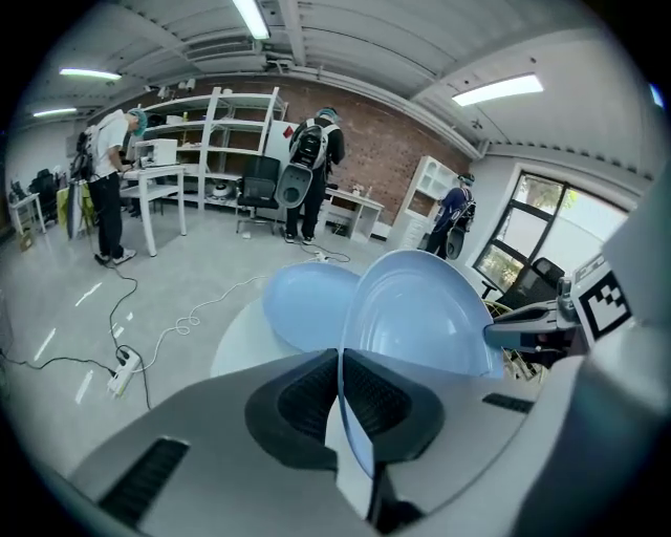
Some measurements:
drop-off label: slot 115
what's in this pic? A gripper holds a light blue plate in a workshop-like room, with people wearing backpacks in the background.
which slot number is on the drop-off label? The drop-off label says slot 115.
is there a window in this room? Yes, there's a window on the right side.
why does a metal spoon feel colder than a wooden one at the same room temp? Metal conducts heat away from your hand faster than wood does.
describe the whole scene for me A gripper in the foreground is pinching a light blue plate, with another blue plate next to it and a second gripper-like device on the right. Behind that, three people with backpacks stand around a room with white shelves, tables and a brick wall. Cables and a power strip lie on the grey floor.
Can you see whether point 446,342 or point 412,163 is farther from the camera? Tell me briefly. Between point 412,163 and point 446,342, the one that lies farther from the camera is point 412,163.
